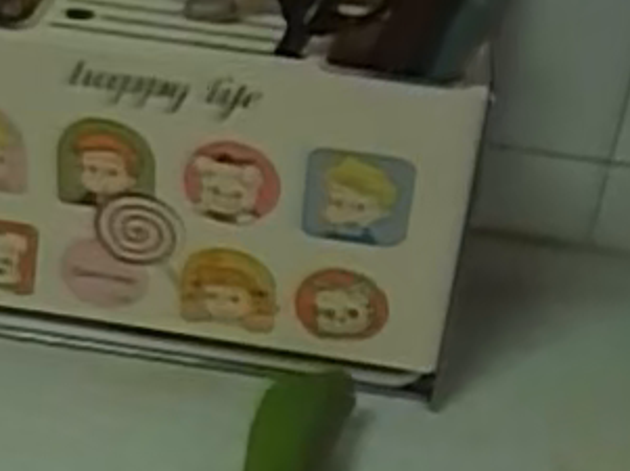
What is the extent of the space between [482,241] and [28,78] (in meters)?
0.392

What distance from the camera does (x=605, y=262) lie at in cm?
97.5

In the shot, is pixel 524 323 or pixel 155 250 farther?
pixel 524 323

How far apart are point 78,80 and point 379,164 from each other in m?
0.174

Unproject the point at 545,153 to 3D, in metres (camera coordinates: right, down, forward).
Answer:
(0.166, -0.059, 0.939)

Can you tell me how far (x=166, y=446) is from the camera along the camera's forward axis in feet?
2.621

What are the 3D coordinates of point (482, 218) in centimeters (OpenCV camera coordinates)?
(12.5, -1.2, 96.9)

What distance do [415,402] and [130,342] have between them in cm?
19.1

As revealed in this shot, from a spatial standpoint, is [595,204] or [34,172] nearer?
[34,172]

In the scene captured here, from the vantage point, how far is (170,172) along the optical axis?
754 mm

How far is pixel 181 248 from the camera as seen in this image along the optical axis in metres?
0.785

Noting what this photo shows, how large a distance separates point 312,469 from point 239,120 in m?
0.210

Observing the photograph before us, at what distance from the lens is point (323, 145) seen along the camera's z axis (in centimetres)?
73.0

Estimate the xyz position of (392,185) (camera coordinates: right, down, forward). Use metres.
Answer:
(0.044, -0.029, 0.740)

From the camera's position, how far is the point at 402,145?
72.3cm

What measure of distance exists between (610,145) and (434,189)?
24.6 centimetres

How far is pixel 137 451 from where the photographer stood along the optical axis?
0.798 metres

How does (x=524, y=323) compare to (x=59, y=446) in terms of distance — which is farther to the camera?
(x=524, y=323)

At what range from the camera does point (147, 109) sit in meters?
0.735

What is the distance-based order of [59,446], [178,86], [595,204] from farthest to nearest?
1. [595,204]
2. [59,446]
3. [178,86]

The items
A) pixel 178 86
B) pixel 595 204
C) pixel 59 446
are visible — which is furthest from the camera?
pixel 595 204

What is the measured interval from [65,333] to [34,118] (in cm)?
17.4

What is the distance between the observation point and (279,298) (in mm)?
800
